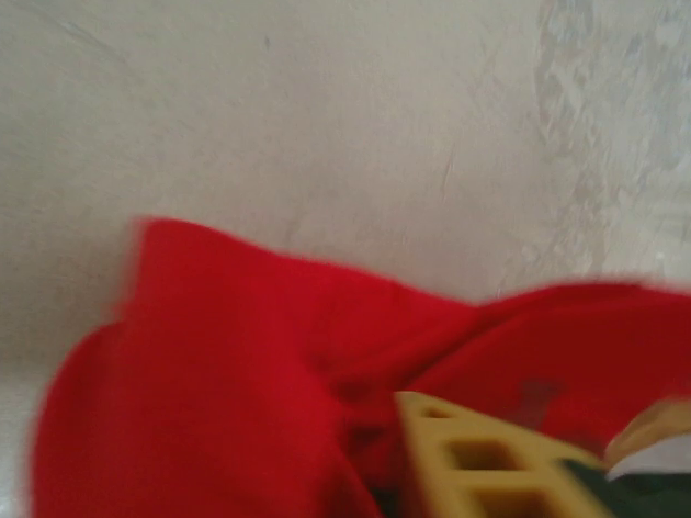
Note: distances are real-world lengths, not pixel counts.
Measured point to point, point (319, 383) and point (589, 334) are 122 millimetres apart.
The distance between the lens and point (639, 244) is 327 millimetres.
Point (319, 383) is more remote from the camera than point (509, 438) by 67 millimetres.
The camera depth at point (77, 209) is 96 millimetres.
The additional distance from the camera to point (589, 334), beyond point (318, 378), is 42 millimetres.
In camera coordinates, point (536, 160) has a depth of 215 millimetres.
